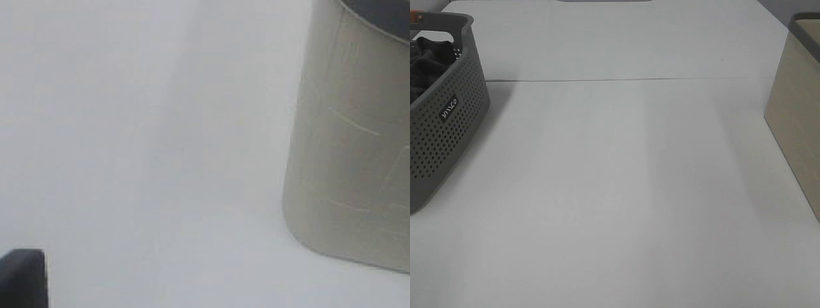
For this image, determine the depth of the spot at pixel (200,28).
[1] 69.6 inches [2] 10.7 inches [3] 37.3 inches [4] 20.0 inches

4

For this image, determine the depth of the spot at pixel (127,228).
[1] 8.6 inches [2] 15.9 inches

2

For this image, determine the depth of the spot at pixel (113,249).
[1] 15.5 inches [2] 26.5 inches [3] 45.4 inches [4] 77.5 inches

1

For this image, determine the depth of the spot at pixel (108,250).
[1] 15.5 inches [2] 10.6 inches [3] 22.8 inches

1

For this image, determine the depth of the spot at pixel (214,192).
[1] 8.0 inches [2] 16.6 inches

2

